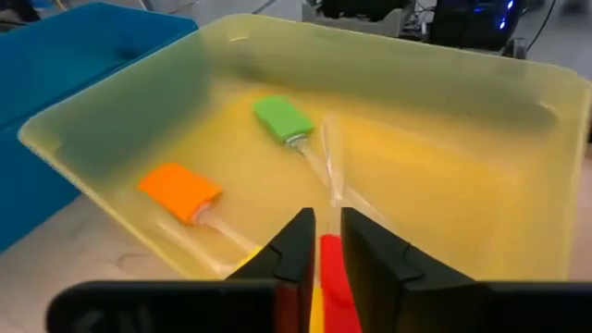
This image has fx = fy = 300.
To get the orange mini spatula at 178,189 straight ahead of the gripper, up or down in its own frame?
Down.
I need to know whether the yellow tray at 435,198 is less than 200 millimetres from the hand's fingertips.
Yep.
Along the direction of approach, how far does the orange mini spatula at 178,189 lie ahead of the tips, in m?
0.093 metres.
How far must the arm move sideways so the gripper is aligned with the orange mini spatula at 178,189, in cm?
9.3 centimetres to the left.
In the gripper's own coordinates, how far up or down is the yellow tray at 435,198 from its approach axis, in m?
0.028 metres down.
